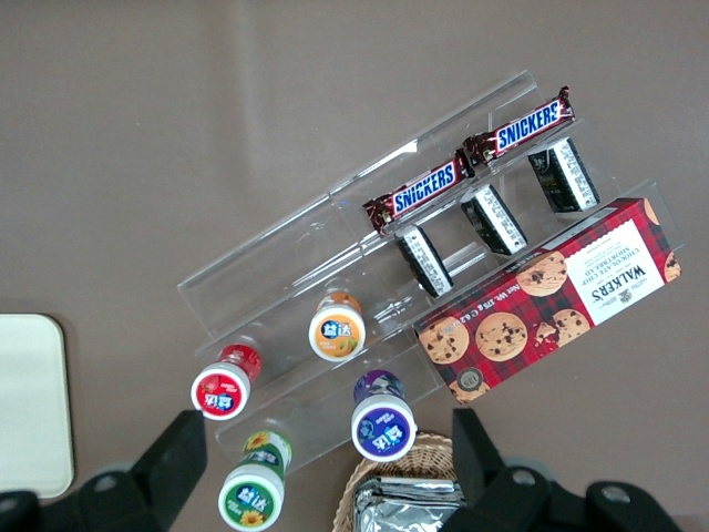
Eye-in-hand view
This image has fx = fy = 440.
what's the gap in depth from the surface at (369, 374) to the surface at (449, 411)
17.8 cm
From where this photo was taken, how far away is the surface at (445, 467)?
61.9 cm
What's the depth of the surface at (249, 121) in this frame?
55.2 cm
i need the depth for the surface at (264, 253)
56.9 cm
What's the camera depth reading for the surface at (455, 101)?
55.0 cm
Please tell me the depth of the surface at (515, 131) as seen from the camera.
44.1 cm
Let me check the distance from the surface at (449, 411) to the surface at (455, 101).
41.9 cm
